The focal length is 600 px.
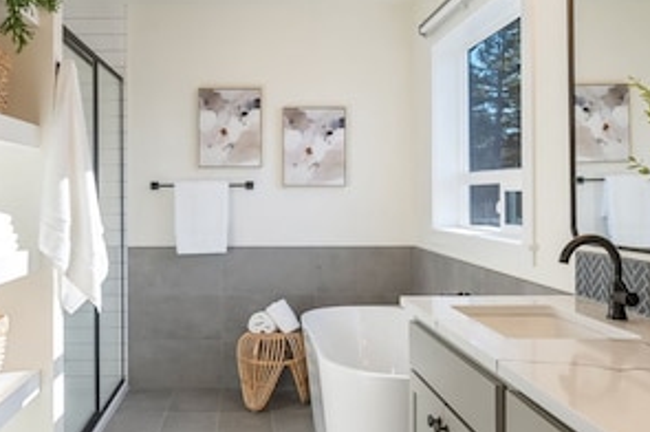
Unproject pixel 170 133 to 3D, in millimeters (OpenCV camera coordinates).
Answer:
(-1047, -550, 3884)

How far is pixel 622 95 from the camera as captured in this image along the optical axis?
6.24 ft

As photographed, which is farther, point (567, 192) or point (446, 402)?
point (567, 192)

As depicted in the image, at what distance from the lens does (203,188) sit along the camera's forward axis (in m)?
3.83

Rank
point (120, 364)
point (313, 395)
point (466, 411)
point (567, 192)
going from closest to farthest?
1. point (466, 411)
2. point (567, 192)
3. point (313, 395)
4. point (120, 364)

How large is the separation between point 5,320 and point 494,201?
243cm

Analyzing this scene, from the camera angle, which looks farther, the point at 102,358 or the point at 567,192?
the point at 102,358

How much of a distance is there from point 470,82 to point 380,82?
27.8 inches

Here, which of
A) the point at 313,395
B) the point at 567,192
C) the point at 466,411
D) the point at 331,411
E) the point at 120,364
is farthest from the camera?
the point at 120,364

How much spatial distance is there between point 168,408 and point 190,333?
0.52 m

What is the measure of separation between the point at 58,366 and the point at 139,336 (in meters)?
1.49

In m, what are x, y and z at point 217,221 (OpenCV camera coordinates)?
(-0.73, 0.04, 3.86)

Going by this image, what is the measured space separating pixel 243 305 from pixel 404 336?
1.07 m

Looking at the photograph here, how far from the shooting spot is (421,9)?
383 cm

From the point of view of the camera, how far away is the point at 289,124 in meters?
3.98

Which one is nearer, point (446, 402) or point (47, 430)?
point (446, 402)

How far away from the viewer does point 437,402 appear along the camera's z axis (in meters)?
1.82

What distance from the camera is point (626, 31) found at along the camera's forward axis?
1.86 m

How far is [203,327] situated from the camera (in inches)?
155

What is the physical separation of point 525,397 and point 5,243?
1.74m

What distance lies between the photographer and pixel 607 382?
1.21 m

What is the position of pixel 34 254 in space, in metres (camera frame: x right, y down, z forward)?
(-1.19, 0.16, 2.30)

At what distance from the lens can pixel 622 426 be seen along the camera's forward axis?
0.98 metres
